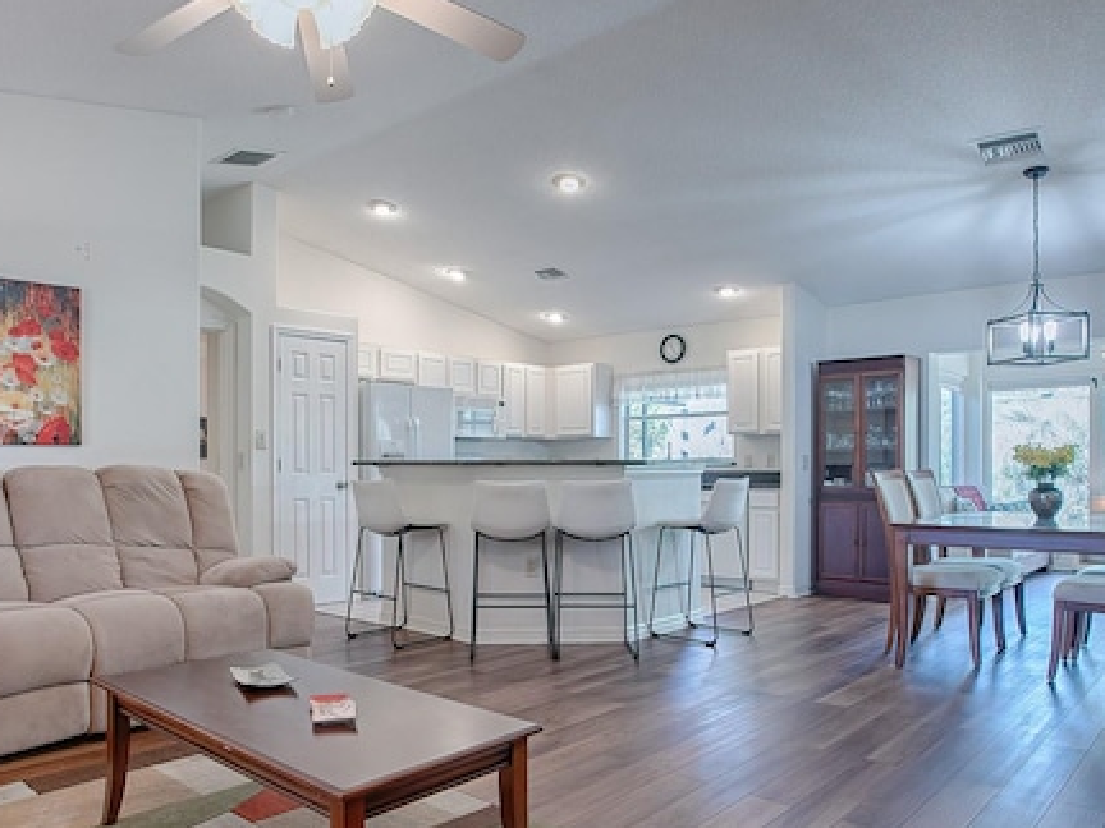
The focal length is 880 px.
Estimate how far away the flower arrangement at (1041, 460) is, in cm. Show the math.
Endpoints: (1012, 459), (1075, 461)
True size ≈ 34.0 cm
Size in the image = √((1075 − 1012)² + (461 − 459)²) = 63 px
Distance = focal length × true size / size in the image = 880 × 34.0 / 63 = 474.9 cm
